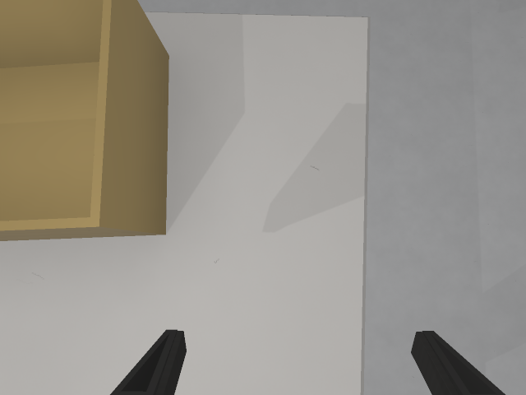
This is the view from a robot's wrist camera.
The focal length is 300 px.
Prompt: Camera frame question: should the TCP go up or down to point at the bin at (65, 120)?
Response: up

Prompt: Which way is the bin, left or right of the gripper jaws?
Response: left

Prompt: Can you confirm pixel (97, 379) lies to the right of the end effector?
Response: no

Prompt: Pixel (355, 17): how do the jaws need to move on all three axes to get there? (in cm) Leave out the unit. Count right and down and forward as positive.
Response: 3.7, -10.7, 11.6

